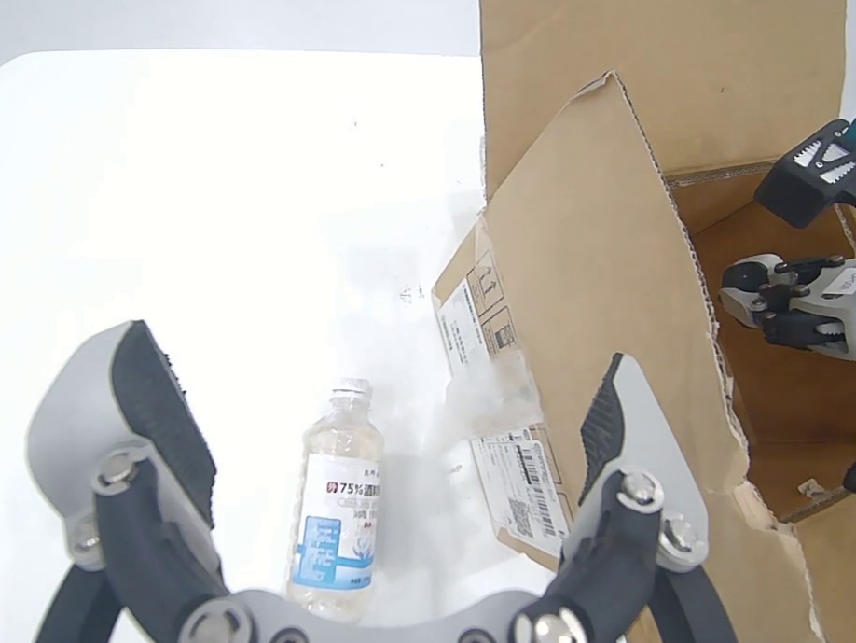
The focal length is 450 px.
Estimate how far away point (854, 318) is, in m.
0.245
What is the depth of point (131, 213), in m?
0.408
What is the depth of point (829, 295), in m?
0.266
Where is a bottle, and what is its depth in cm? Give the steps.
Position in the image: (331, 556)
Edges: (297, 493), (377, 503)
Apparent span = √((377 − 297)² + (503 − 493)²) = 81 px
Real span ≈ 5.9 cm
Depth = focal length × real span / apparent span = 450 × 5.9 / 81 = 32.8 cm
